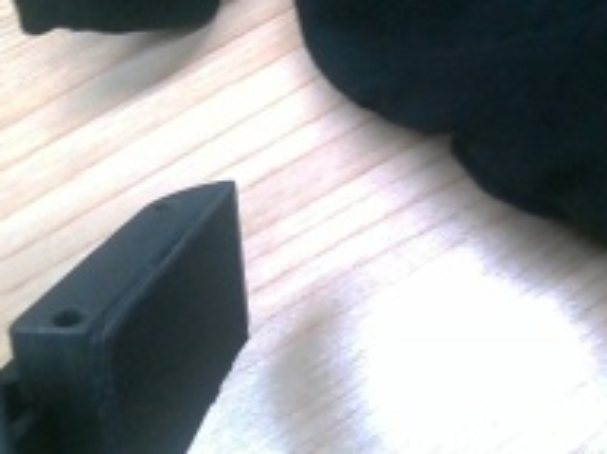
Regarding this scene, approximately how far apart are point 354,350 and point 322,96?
2.00 inches

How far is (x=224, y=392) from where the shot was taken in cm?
11.7

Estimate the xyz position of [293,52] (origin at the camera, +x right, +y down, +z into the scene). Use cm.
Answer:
(-0.2, -3.6, 14.2)

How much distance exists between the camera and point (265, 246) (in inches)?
4.95

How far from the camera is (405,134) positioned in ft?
0.415

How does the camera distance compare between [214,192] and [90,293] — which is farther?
[214,192]

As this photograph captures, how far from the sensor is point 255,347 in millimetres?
119

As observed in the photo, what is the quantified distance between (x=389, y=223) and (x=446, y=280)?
0.015 m

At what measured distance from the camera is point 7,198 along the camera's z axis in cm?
14.8

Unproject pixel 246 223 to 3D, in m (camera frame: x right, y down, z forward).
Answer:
(-0.010, -0.001, 0.129)

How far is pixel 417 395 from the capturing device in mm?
107

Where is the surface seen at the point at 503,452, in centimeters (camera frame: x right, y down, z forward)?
(2.9, 3.3, 10.0)

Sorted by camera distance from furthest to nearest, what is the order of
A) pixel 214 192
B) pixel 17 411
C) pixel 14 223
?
pixel 14 223, pixel 214 192, pixel 17 411

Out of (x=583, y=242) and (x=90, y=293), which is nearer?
(x=90, y=293)

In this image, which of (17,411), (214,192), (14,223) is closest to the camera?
(17,411)

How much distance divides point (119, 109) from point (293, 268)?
55 millimetres

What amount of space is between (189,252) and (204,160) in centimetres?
5.6

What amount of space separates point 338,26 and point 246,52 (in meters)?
0.026

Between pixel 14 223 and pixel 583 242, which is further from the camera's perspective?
pixel 14 223

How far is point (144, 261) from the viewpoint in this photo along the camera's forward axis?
80 millimetres

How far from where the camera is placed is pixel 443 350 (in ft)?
0.355

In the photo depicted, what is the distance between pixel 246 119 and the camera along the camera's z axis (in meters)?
0.139

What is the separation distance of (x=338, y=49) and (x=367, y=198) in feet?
0.098
